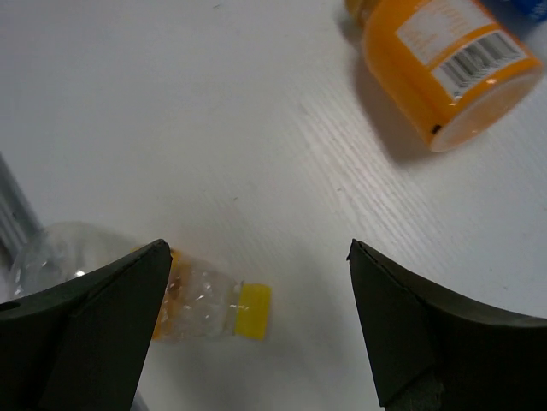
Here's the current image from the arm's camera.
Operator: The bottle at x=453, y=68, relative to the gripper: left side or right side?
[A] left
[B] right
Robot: [B] right
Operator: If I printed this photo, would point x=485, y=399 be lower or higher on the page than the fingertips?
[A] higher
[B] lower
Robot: [B] lower
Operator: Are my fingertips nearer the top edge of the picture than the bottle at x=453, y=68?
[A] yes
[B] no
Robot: [B] no
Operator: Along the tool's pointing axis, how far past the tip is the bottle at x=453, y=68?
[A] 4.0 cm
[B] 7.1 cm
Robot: [B] 7.1 cm
